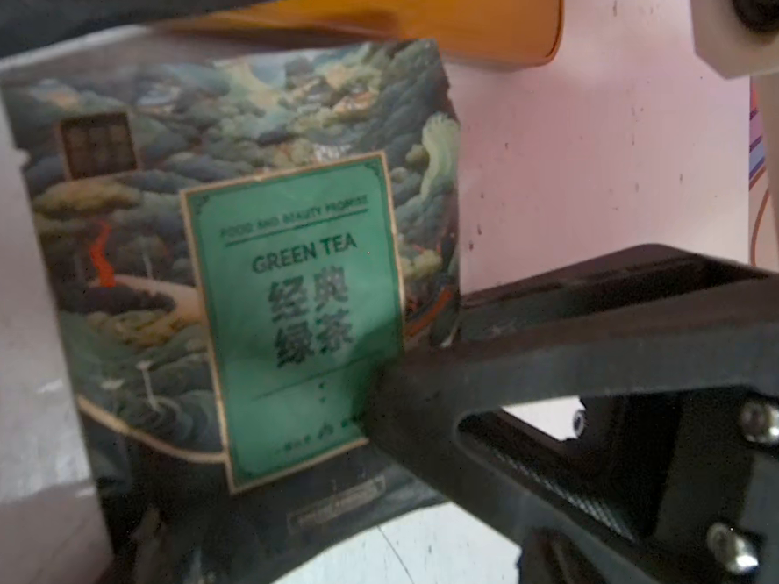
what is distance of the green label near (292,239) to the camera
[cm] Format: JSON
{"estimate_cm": 9.7}

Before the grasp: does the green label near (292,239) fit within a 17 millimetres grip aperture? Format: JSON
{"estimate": false}

